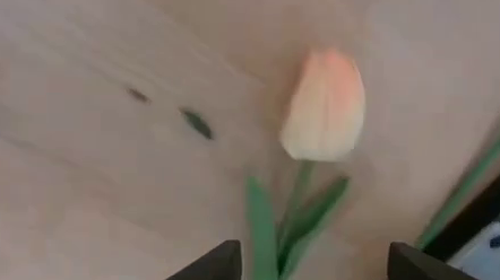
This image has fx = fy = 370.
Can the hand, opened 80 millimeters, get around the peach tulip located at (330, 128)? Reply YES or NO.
YES
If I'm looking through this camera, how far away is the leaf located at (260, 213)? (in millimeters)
The z-distance from the camera to the leaf located at (260, 213) is 199 millimeters.
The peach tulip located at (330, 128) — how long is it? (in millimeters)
Along its longest axis, the peach tulip located at (330, 128) measures 48 millimeters.
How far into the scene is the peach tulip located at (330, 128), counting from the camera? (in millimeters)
The peach tulip located at (330, 128) lies at roughly 165 millimeters from the camera.
